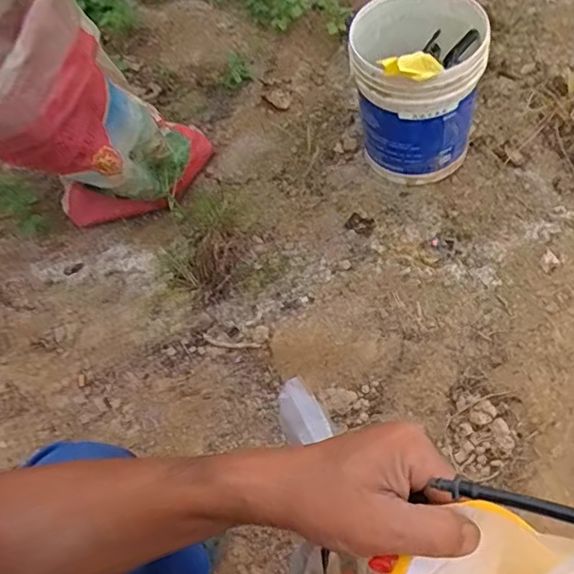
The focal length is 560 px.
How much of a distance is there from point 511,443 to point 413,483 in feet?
2.241

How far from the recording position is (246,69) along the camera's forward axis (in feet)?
4.453

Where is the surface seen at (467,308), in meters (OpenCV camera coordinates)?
(0.335, 0.040, 1.004)

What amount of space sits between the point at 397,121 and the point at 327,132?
0.290 m

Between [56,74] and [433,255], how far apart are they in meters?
0.691

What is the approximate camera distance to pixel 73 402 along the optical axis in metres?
0.994

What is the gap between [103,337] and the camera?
3.480ft

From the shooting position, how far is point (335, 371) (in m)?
0.988

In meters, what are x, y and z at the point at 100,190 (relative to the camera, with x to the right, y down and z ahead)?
(-0.347, -0.179, 1.109)

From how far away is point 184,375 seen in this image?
100.9 centimetres

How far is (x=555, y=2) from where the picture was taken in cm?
146.5

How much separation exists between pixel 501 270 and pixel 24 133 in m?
0.836

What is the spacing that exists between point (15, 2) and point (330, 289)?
25.64 inches

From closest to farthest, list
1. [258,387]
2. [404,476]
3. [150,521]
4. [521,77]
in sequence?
[404,476] < [150,521] < [258,387] < [521,77]

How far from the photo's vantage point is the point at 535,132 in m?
1.198

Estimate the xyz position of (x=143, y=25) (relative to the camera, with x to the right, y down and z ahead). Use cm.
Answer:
(-32.9, -60.7, 139.4)

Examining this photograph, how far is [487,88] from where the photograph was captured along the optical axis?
1316mm

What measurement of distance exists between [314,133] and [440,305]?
1.712 ft

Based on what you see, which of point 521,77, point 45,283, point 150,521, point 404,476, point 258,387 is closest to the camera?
point 404,476

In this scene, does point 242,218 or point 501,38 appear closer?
point 242,218

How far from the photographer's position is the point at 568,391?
0.891 m

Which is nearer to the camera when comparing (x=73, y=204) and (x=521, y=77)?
(x=73, y=204)

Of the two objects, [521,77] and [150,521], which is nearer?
[150,521]
